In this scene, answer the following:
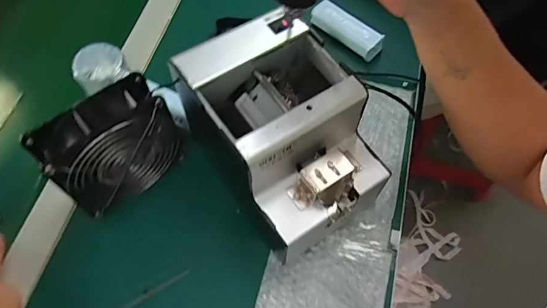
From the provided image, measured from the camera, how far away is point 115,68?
47.4cm

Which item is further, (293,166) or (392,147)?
(392,147)

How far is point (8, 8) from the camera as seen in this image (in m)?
1.27

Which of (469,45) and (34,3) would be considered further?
(34,3)

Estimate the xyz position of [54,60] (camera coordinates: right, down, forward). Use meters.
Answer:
(-0.703, -0.300, 1.397)

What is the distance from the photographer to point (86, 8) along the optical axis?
4.313ft

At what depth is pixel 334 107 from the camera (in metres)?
0.33

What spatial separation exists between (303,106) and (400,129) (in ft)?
0.68

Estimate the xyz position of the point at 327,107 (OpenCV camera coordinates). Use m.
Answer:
(0.045, -0.037, 0.333)

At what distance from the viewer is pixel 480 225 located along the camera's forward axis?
1142 millimetres

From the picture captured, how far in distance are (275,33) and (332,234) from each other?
210mm

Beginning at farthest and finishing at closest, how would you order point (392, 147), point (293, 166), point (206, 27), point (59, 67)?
point (59, 67) > point (206, 27) > point (392, 147) > point (293, 166)

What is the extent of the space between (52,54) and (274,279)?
4.219 feet

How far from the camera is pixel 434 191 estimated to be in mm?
1187

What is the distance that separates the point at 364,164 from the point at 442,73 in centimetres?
10.7

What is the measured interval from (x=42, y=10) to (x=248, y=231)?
119.3 centimetres

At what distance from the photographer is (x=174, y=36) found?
2.430 feet

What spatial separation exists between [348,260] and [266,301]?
3.69 inches

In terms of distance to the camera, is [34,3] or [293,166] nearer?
[293,166]

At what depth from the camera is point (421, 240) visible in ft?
3.76

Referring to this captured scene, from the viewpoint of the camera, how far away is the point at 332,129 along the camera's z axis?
15.26 inches

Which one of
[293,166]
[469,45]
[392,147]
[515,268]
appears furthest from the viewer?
[515,268]

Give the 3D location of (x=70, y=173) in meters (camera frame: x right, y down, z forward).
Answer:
(-0.173, 0.017, 0.364)
